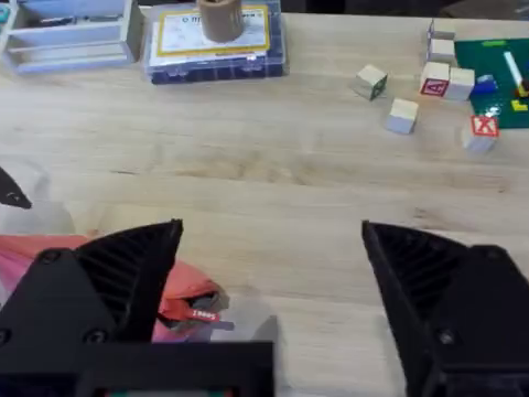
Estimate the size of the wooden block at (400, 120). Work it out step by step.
Physical size ≈ 4.0 cm
Opposite edges: (396, 132), (407, 101)
Size in the image = √((407 - 396)² + (132 - 101)²) = 33 px
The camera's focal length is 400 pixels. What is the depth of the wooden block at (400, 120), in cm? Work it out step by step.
Depth = focal length × physical size / size in the image = 400 × 4.0 / 33 = 48.5 cm
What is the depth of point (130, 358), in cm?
9.8
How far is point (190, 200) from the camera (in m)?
0.488
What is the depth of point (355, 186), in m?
0.487
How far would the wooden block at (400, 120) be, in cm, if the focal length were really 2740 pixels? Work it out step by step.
Depth = focal length × physical size / size in the image = 2740 × 4.0 / 33 = 332.1 cm
